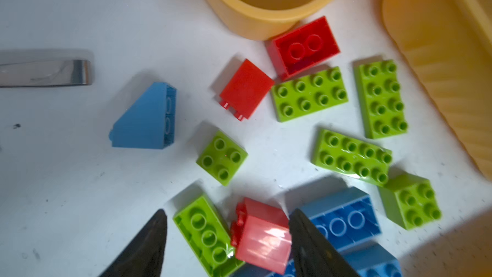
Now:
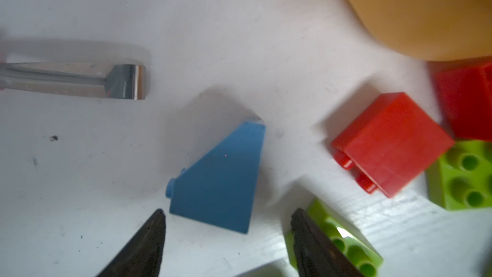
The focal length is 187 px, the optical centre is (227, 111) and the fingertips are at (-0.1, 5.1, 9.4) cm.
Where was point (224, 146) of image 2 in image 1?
[143, 99]
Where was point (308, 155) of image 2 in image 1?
[207, 107]
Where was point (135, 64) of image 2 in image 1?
[82, 60]
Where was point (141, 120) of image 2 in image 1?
[90, 101]
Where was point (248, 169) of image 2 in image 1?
[159, 110]
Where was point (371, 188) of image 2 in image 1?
[240, 117]
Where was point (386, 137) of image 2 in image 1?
[240, 85]
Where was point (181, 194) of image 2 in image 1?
[117, 133]
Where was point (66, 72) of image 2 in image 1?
[28, 69]
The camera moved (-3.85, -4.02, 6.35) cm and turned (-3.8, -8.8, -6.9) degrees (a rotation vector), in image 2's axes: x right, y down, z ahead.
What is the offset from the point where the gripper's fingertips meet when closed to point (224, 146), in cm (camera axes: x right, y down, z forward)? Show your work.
Same point in image 1: (143, 99)
Lens distortion: small
With the camera's turn undone = (143, 99) rotated by (3.8, 8.8, 6.9) degrees = (178, 80)
Shift in y = 80 - 146 = -66 px
Pixels from centre = 80 - 111 = -31 px
Depth = (focal length * move down - pixels from centre * move ahead) / shift = (187 * (-4.02) - (-31) * 6.35) / (-66) = (-751.74 - (-196.85)) / (-66) = -554.89 / (-66) = 8.4 cm
Right of the camera = (x - centre x) * depth / focal length = (224 - 227) * 8.4 / 187 = -0.1 cm
Down from the camera = (y - centre y) * depth / focal length = (146 - 111) * 8.4 / 187 = 1.6 cm
Offset = (right, down, depth) - fingertips = (-0.1, 1.6, 8.4) - (-0.1, 5.1, 9.4) = (0.0, -3.5, -1.0) cm
Between the fingers? no
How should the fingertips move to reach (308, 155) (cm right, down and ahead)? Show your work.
Same point in image 1: (207, 107)
Lens distortion: small
With the camera's turn undone = (207, 107) rotated by (3.8, 8.8, 6.9) degrees = (237, 94)
Shift in x = 237 - 308 = -71 px
Pixels from centre = 237 - 227 = 10 px
Depth = (focal length * move right - pixels from centre * move ahead) / shift = (187 * (-3.85) - 10 * 6.35) / (-71) = (-719.95 - 63.5) / (-71) = -783.45 / (-71) = 11.0 cm
Right of the camera ~ 4.8 cm
Down from the camera ~ 2.4 cm
Offset = (right, down, depth) - fingertips = (4.8, 2.4, 11.0) - (-0.1, 5.1, 9.4) = (4.9, -2.7, 1.6) cm
Between the fingers? no
